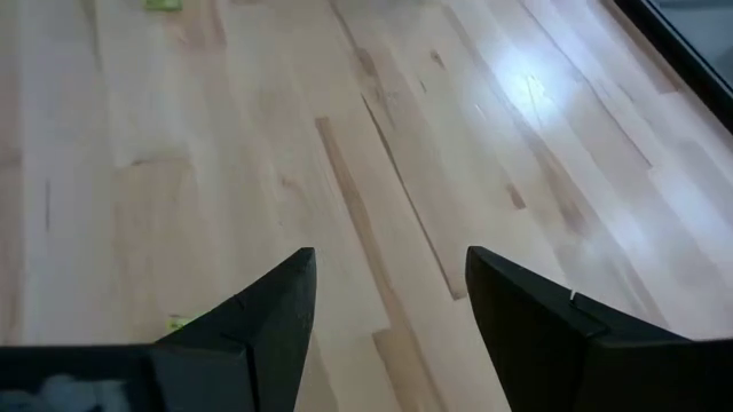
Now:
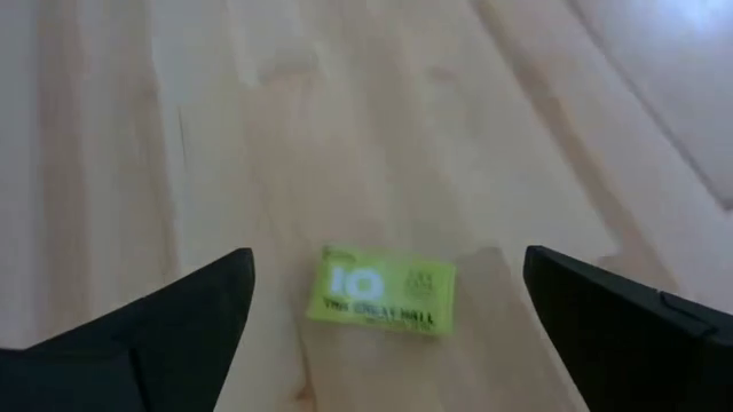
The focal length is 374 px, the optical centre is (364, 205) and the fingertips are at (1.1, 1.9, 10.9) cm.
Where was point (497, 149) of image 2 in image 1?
[321, 246]
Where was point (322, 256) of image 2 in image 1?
[168, 327]
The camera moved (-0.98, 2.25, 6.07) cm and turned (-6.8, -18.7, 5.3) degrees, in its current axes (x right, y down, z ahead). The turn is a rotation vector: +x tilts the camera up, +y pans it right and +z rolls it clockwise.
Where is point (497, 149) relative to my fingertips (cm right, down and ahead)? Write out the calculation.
Match in image 1: (321, 246)
Lens distortion: small
Without the rotation = (321, 246) rotated by (6.8, 18.7, -5.3) degrees = (446, 200)
Disparity in x = 446 − 497 = -51 px
Pixels from centre = 446 − 364 = 82 px
Depth = (focal length × move right − pixels from centre × move ahead) / disparity = (374 × (-0.98) − 82 × 6.07) / (-51) = (-366.52 − 497.74) / (-51) = -864.26 / (-51) = 16.9 cm
Right of the camera = (x − centre x) × depth / focal length = (497 − 364) × 16.9 / 374 = 6.0 cm
Down from the camera = (y − centre y) × depth / focal length = (149 − 205) × 16.9 / 374 = -2.5 cm
Offset = (right, down, depth) − fingertips = (6.0, -2.5, 16.9) − (1.1, 1.9, 10.9) = (4.9, -4.4, 6.0) cm
Would the fingertips close on that exact spot? no
